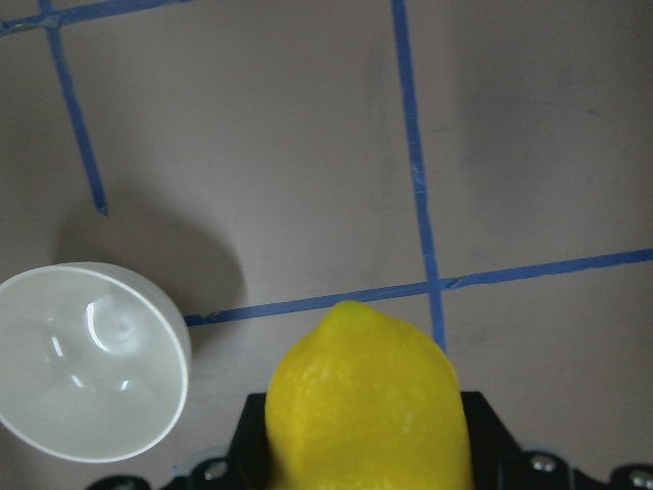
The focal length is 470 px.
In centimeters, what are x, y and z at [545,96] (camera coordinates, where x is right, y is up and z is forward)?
(15.3, 10.5, 33.5)

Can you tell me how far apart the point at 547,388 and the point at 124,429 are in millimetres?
341

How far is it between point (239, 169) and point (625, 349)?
34.2 centimetres

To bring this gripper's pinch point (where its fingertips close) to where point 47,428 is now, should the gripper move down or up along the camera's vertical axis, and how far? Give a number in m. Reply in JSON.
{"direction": "down", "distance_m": 0.078}

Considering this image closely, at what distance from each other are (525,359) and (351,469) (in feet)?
1.045

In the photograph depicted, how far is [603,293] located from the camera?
374 mm

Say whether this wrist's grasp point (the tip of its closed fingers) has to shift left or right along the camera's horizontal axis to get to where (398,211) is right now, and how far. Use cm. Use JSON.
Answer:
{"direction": "right", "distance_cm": 4.1}

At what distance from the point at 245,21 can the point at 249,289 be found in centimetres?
19.6

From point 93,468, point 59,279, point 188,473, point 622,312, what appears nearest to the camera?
point 188,473

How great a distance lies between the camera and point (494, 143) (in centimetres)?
34.4

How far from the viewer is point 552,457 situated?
0.108m

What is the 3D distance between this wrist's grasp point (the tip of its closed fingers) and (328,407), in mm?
41

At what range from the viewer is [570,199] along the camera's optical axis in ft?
1.163

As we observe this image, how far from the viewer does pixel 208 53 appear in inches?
13.10

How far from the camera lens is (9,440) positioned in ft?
1.410

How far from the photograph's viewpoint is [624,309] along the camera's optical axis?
37.8cm

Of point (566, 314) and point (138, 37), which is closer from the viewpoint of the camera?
point (138, 37)

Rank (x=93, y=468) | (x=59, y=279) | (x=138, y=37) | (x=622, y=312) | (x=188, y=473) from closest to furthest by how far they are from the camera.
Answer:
(x=188, y=473)
(x=138, y=37)
(x=59, y=279)
(x=622, y=312)
(x=93, y=468)

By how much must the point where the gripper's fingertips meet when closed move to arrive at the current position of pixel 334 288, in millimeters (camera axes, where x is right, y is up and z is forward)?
(-7, 23, 218)

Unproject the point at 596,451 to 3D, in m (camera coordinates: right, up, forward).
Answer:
(0.235, -0.181, 0.414)

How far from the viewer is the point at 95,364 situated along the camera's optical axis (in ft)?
1.292

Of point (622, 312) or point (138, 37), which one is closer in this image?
point (138, 37)

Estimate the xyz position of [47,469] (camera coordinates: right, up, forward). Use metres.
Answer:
(-0.260, -0.208, 0.436)

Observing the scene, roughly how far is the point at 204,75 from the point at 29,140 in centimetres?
14.2

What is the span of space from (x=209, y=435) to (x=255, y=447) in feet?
1.072

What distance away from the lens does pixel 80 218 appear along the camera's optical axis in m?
0.368

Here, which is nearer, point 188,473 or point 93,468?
point 188,473
